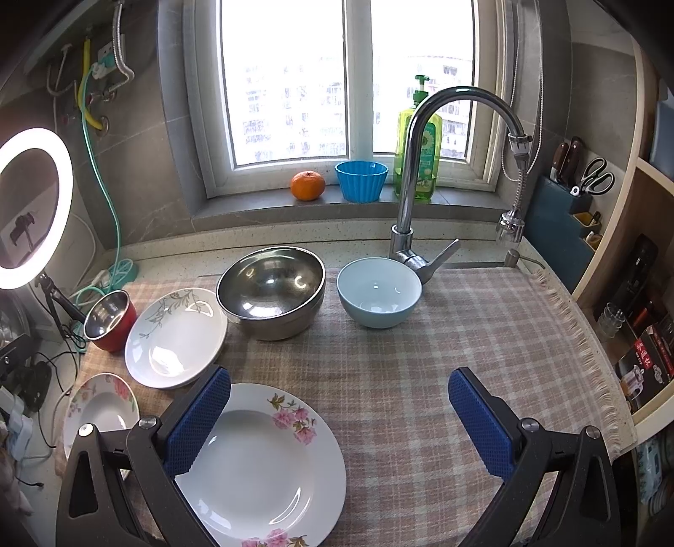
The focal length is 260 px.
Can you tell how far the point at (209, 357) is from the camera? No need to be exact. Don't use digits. thirty-one centimetres
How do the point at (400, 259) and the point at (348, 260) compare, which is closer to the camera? the point at (400, 259)
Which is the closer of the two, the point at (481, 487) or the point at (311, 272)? the point at (481, 487)
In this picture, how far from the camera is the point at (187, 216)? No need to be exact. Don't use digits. fifty-one centimetres
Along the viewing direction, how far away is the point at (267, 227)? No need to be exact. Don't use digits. fifty-four centimetres
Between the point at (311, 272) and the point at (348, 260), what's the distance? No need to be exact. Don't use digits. eighteen centimetres
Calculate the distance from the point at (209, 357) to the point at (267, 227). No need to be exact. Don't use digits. thirty-two centimetres
